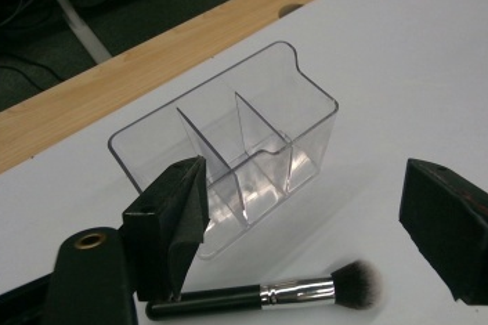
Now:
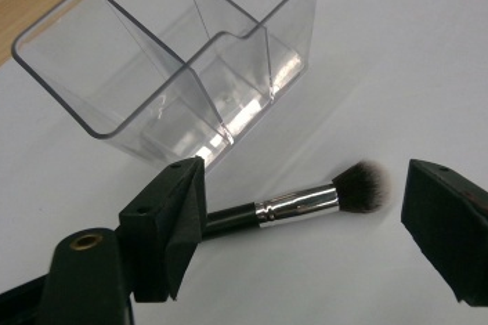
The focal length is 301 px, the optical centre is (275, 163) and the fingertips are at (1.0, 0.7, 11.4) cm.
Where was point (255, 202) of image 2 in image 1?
[260, 284]
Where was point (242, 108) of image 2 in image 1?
[261, 199]
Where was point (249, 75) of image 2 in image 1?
[273, 176]
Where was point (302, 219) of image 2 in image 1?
[301, 307]
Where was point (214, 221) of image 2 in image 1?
[221, 297]
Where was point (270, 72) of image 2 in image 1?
[289, 174]
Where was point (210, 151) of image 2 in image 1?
[228, 232]
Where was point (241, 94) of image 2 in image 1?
[263, 188]
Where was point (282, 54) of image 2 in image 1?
[301, 162]
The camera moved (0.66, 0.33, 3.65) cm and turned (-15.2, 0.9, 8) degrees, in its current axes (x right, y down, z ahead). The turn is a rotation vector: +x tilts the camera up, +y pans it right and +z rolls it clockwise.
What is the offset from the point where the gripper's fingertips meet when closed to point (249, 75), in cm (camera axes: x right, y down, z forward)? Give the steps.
In image 1: (273, 176)
Lens distortion: small
Without the rotation = (273, 176) rotated by (15.2, -0.9, -8) degrees = (264, 96)
Parallax in y = 96 - 75 = 21 px
Pixels from centre = 96 - 163 = -67 px
Depth = (focal length * move down - pixels from centre * move ahead) / parallax = (301 * 0.33 - (-67) * 3.65) / 21 = (99.33 - (-244.55)) / 21 = 343.88 / 21 = 16.4 cm
Right of the camera = (x - centre x) * depth / focal length = (249 - 275) * 16.4 / 301 = -1.4 cm
Down from the camera = (y - centre y) * depth / focal length = (75 - 163) * 16.4 / 301 = -4.8 cm
From the fingertips = (right, down, depth) - fingertips = (-1.4, -4.8, 16.4) - (1.0, 0.7, 11.4) = (-2.4, -5.5, 5.0) cm
Between the fingers? no
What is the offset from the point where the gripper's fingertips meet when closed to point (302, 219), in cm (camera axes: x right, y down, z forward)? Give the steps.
In image 1: (301, 307)
Lens distortion: small
Without the rotation = (301, 307) rotated by (15.2, -0.9, -8) degrees = (307, 214)
Parallax in x = 307 - 302 = 5 px, too small to triangulate
Depth by eye: about 19.7 cm
Right of the camera = (x - centre x) * depth / focal length = (302 - 275) * 19.7 / 301 = 1.8 cm
Down from the camera = (y - centre y) * depth / focal length = (219 - 163) * 19.7 / 301 = 3.7 cm
From the fingertips = (right, down, depth) - fingertips = (1.8, 3.7, 19.7) - (1.0, 0.7, 11.4) = (0.8, 3.0, 8.3) cm
Between the fingers? no
